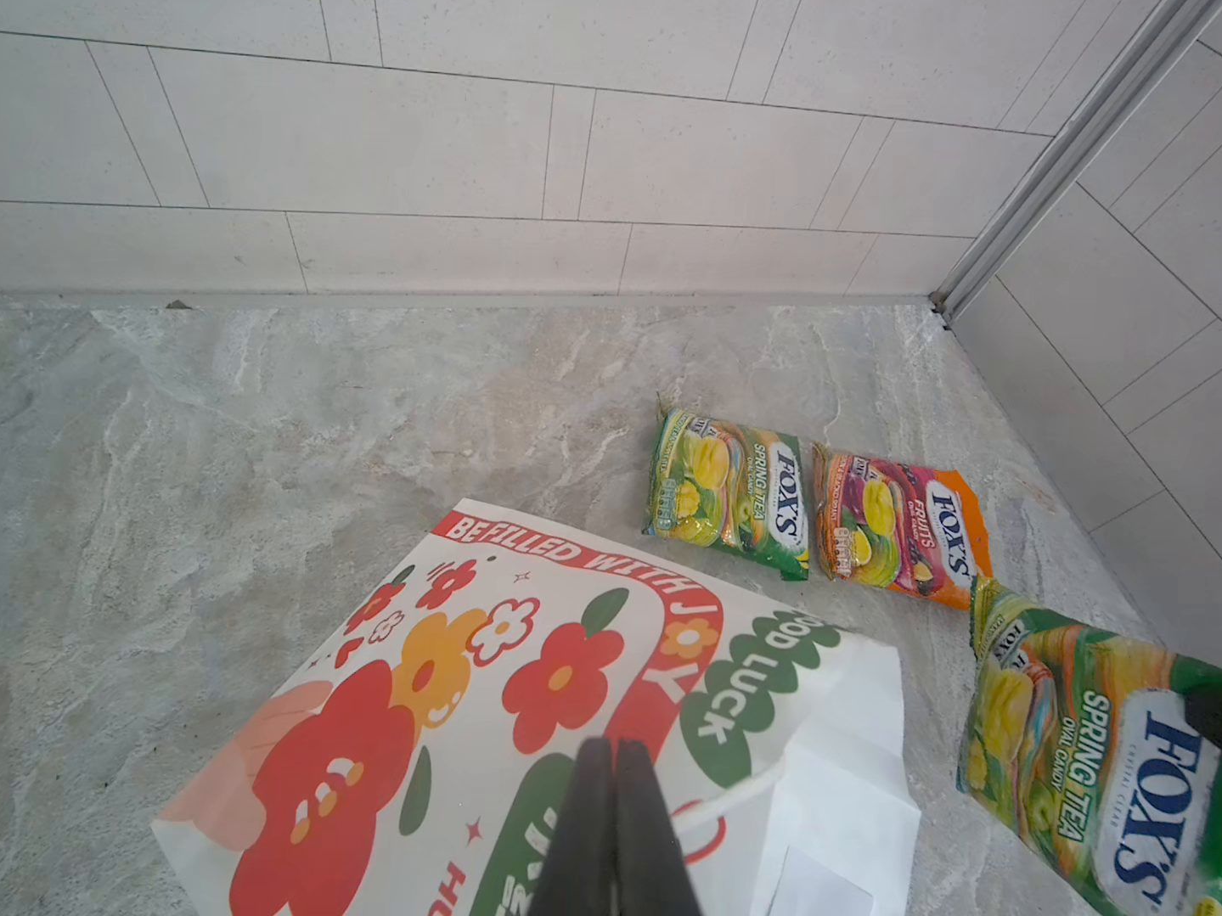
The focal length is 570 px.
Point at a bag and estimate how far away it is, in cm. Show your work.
Position in the image: (903, 539)
Endpoints: (817, 511), (988, 546)
Apparent size = sqrt((988 - 817)**2 + (546 - 511)**2) = 175 px
Real size ~ 16.2 cm
Distance from the camera = focal length * real size / apparent size = 570 * 16.2 / 175 = 52.8 cm
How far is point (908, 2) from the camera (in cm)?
48.4
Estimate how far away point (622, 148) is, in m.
0.535
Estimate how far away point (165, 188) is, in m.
0.483
